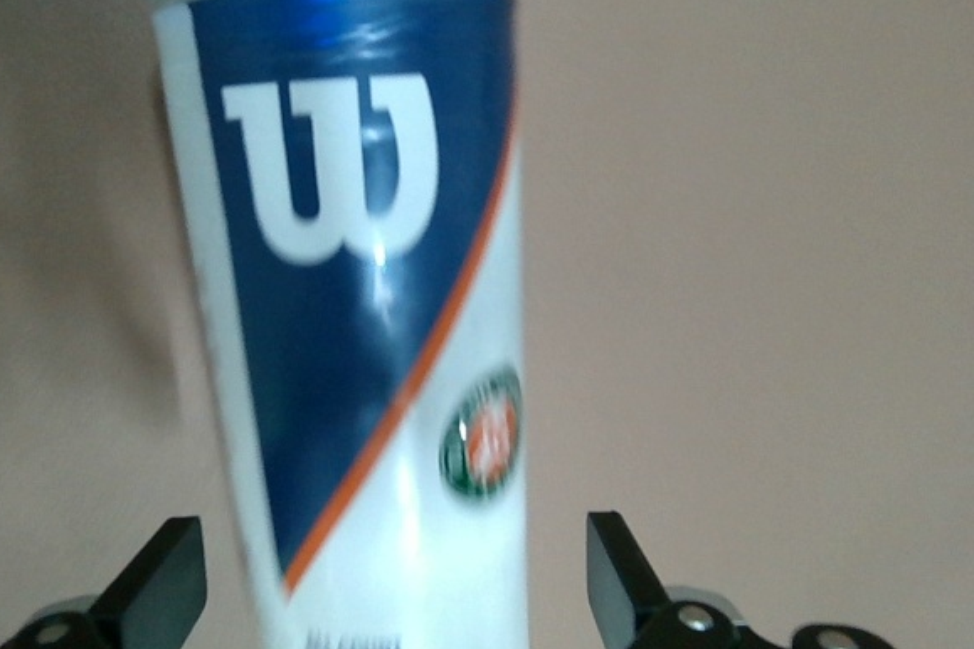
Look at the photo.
In its own frame, the gripper should go toward the can located at (340, 91) by 0.8 cm left and 10.1 cm up.
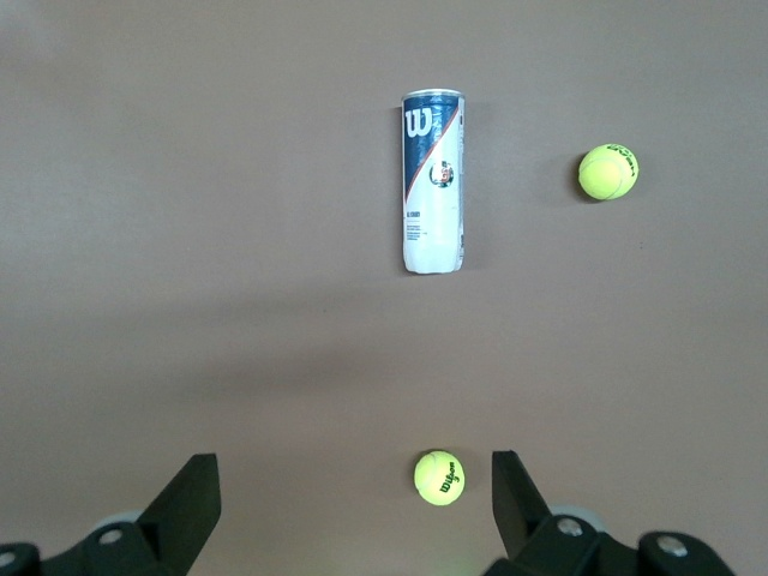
In its own frame, the gripper should go toward the can located at (433, 113) by 6.8 cm right and 21.6 cm up.
